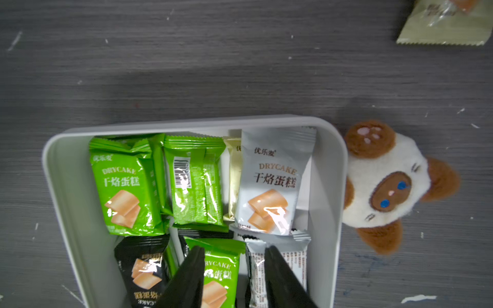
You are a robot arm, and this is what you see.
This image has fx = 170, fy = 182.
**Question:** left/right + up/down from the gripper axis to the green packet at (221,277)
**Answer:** 1.6 centimeters left / 6.4 centimeters down

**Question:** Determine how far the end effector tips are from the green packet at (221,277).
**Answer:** 7.0 centimeters

